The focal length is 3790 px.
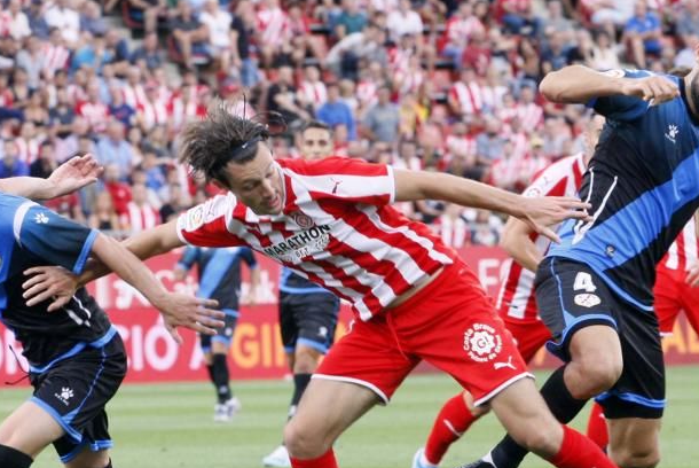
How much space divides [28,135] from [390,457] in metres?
20.6

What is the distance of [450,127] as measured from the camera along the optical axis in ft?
191

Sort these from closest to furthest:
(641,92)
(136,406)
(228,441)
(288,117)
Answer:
1. (641,92)
2. (228,441)
3. (136,406)
4. (288,117)

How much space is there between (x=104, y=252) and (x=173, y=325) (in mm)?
515

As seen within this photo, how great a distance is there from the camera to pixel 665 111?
16.2 meters

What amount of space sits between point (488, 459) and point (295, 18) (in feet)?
144

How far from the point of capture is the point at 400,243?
1523 cm

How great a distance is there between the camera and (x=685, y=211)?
16.4 m

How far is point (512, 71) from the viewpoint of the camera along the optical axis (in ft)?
207

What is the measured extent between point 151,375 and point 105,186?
264cm

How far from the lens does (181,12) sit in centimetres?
5823

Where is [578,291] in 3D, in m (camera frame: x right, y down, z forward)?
(0.96, 0.24, 15.92)

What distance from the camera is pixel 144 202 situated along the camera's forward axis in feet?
164

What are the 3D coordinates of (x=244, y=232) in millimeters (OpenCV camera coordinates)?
(-418, -7, 15139)

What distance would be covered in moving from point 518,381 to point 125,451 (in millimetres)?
17315

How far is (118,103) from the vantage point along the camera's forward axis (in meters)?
53.5

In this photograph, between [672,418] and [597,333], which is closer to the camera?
[597,333]

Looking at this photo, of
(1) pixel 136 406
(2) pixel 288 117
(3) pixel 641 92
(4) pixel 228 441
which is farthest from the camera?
(2) pixel 288 117

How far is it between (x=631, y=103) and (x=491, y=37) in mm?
47314

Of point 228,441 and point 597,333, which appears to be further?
point 228,441

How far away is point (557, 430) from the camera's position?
14.9m

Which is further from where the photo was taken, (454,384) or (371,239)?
(454,384)

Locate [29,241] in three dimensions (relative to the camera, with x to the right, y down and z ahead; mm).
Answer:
(-1289, 30, 15279)
